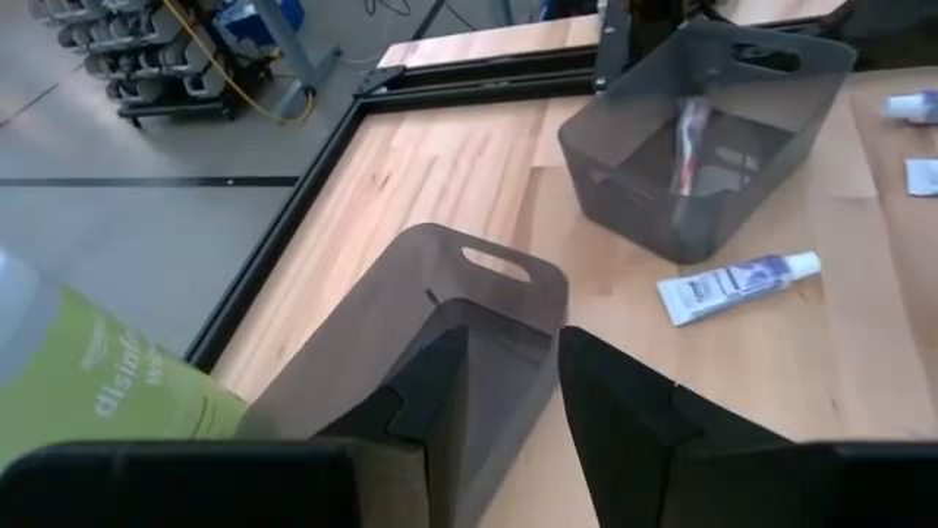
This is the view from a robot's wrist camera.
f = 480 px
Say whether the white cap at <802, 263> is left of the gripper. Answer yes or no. no
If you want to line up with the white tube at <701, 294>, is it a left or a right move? For the white tube at <701, 294>, it's right.
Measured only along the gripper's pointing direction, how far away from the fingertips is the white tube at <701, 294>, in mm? The white tube at <701, 294> is 211 millimeters ahead.
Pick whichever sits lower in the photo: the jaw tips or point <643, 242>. In the photo, the jaw tips appear lower than point <643, 242>.
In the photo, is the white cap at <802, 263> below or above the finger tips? The white cap at <802, 263> appears above the finger tips in the photo.
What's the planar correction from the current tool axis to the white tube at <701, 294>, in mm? You'd move 150 millimeters right and 75 millimeters down.
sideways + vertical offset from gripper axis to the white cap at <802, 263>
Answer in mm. Go 211 millimeters right and 50 millimeters down.
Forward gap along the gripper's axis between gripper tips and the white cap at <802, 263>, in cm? Roughly 20.4 centimeters ahead of the tips.
